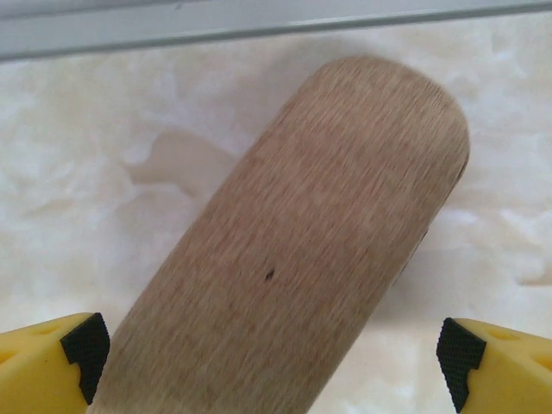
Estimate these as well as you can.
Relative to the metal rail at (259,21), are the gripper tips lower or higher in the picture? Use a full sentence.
In the picture, the gripper tips appear lower than the metal rail at (259,21).
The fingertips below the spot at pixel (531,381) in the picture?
No.
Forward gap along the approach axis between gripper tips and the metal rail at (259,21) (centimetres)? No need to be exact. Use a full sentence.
Looking down the gripper's axis, the fingertips are behind the metal rail at (259,21) by 10 cm.
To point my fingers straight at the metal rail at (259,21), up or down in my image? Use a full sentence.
To face the metal rail at (259,21) head-on, the arm should shift in its camera frame up.
